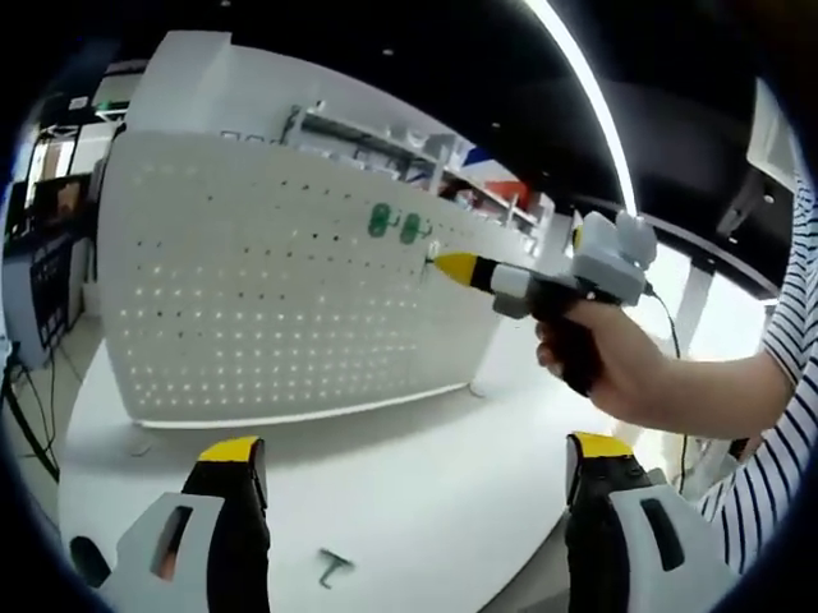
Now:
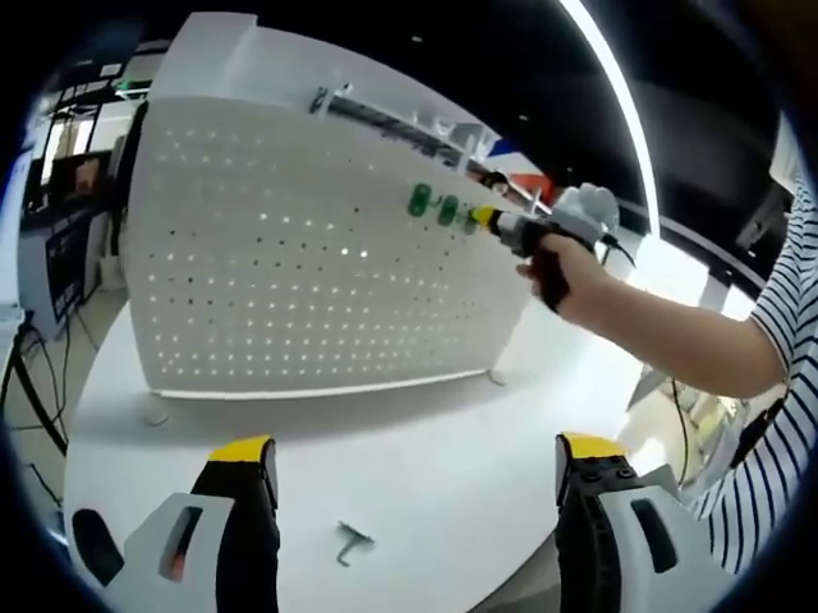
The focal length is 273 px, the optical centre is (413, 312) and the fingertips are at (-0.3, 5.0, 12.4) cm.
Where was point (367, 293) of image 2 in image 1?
[333, 317]
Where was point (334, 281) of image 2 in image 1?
[303, 308]
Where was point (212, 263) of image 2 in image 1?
[181, 296]
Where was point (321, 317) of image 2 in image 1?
[289, 344]
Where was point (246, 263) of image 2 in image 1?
[214, 294]
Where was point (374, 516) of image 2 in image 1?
[356, 538]
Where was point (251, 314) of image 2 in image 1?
[221, 344]
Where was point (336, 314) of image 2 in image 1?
[304, 340]
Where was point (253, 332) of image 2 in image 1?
[224, 362]
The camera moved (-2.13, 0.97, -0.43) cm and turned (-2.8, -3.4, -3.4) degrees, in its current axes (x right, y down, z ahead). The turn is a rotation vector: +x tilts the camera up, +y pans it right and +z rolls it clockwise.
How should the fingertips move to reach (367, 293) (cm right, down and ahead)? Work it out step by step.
Same point in image 1: (333, 317)
Lens distortion: small
Without the rotation = (333, 317) rotated by (2.8, 3.4, 3.4) degrees = (350, 299)
Disparity in x = 350 − 367 = -17 px
Pixels from centre = 350 − 413 = -63 px
Depth = (focal length × move right − pixels from centre × move ahead) ÷ disparity = (273 × (-2.13) − (-63) × (-0.43)) ÷ (-17) = (-581.49 − 27.09) ÷ (-17) = -608.58 ÷ (-17) = 35.8 cm
Right of the camera = (x − centre x) × depth ÷ focal length = (367 − 413) × 35.8 ÷ 273 = -6.0 cm
Down from the camera = (y − centre y) × depth ÷ focal length = (293 − 312) × 35.8 ÷ 273 = -2.5 cm
From the fingertips = (right, down, depth) − fingertips = (-6.0, -2.5, 35.8) − (-0.3, 5.0, 12.4) = (-5.7, -7.5, 23.4) cm
Would the fingertips close on that exact spot? no
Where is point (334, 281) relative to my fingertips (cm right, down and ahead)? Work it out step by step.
Same point in image 1: (303, 308)
Lens distortion: too large to triangulate
Depth ≈ 32.3 cm
Right of the camera ≈ -9.7 cm
Down from the camera ≈ -3.8 cm
From the fingertips = (right, down, depth) − fingertips = (-9.7, -3.8, 32.3) − (-0.3, 5.0, 12.4) = (-9.4, -8.8, 19.9) cm
Would the fingertips close on that exact spot? no
